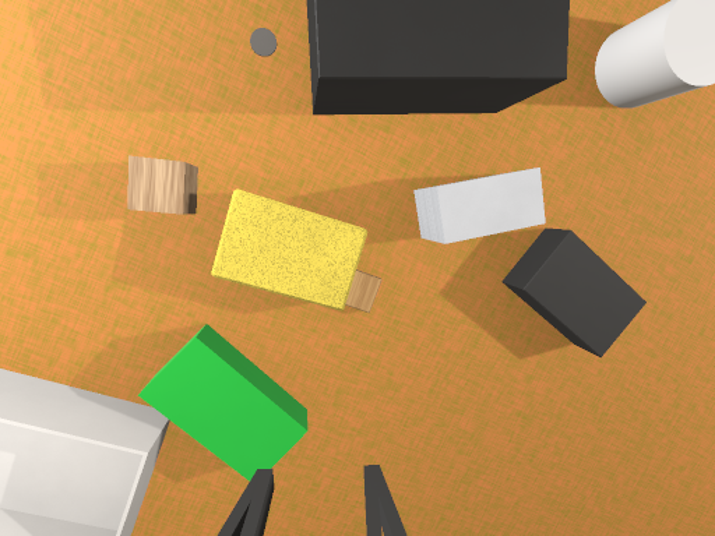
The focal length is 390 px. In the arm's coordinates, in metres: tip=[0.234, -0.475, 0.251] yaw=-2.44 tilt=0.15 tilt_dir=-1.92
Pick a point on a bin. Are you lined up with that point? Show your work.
Bin: at (69, 469)
Going straight down, the gripper lands at: (305, 296)
Offset right in the image: about -0.183 m
Offset up in the image: about -0.122 m
Image right, in the arm's axes = (cos(yaw), sin(yaw)) = (cos(-2.44), sin(-2.44)) = (-0.764, -0.645)
Image up, in the arm's axes = (-sin(yaw), cos(yaw)) = (0.645, -0.764)
Move = offset right * image right + offset up * image up = -0.183 * (-0.764, -0.645) + (-0.122) * (0.645, -0.764) = (0.061, 0.211) m
Target = tip + move = (0.234, -0.475) + (0.061, 0.211) = (0.295, -0.264) m
Length of the move = sqrt(0.061^2 + 0.211^2) = 0.220 m
Lined up (within 0.02 m)? 0.220 >= 0.02, so no
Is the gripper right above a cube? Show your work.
Cube: at (162, 186)
Going straight down, the gripper lands at: (305, 296)
Offset right in the image: about -0.087 m
Offset up in the image: about 0.085 m
Image right, in the arm's axes = (cos(yaw), sin(yaw)) = (cos(-2.44), sin(-2.44)) = (-0.764, -0.645)
Image up, in the arm's axes = (-sin(yaw), cos(yaw)) = (0.645, -0.764)
Move = offset right * image right + offset up * image up = -0.087 * (-0.764, -0.645) + 0.085 * (0.645, -0.764) = (0.121, -0.009) m
Target = tip + move = (0.234, -0.475) + (0.121, -0.009) = (0.355, -0.484) m
Length of the move = sqrt(0.121^2 + (-0.009)^2) = 0.121 m
Lined up (within 0.02 m)? 0.121 >= 0.02, so no
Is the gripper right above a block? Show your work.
Block: at (363, 291)
Going straight down, the gripper lands at: (305, 296)
Offset right in the image: about 0.044 m
Offset up in the image: about 0.004 m
Image right, in the arm's axes = (cos(yaw), sin(yaw)) = (cos(-2.44), sin(-2.44)) = (-0.764, -0.645)
Image up, in the arm's axes = (-sin(yaw), cos(yaw)) = (0.645, -0.764)
Move = offset right * image right + offset up * image up = 0.044 * (-0.764, -0.645) + 0.004 * (0.645, -0.764) = (-0.031, -0.031) m
Target = tip + move = (0.234, -0.475) + (-0.031, -0.031) = (0.203, -0.506) m
Length of the move = sqrt((-0.031)^2 + (-0.031)^2) = 0.044 m
Lined up (within 0.02 m)? 0.044 >= 0.02, so no
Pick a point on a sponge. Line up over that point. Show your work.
Sponge: at (288, 250)
Going straight down, the gripper lands at: (305, 296)
Offset right in the image: about -0.010 m
Offset up in the image: about 0.041 m
Image right, in the arm's axes = (cos(yaw), sin(yaw)) = (cos(-2.44), sin(-2.44)) = (-0.764, -0.645)
Image up, in the arm's axes = (-sin(yaw), cos(yaw)) = (0.645, -0.764)
Move = offset right * image right + offset up * image up = -0.010 * (-0.764, -0.645) + 0.041 * (0.645, -0.764) = (0.034, -0.025) m
Target = tip + move = (0.234, -0.475) + (0.034, -0.025) = (0.268, -0.500) m
Length of the move = sqrt(0.034^2 + (-0.025)^2) = 0.042 m
Lined up already (within 0.02 m)? 0.042 >= 0.02, so no
